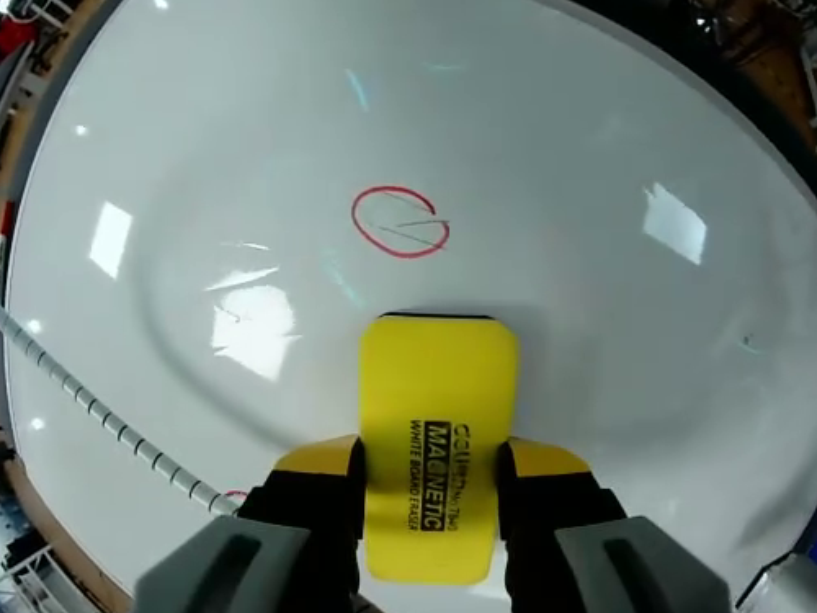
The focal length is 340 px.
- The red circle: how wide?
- About 3.5cm, judging by the image.
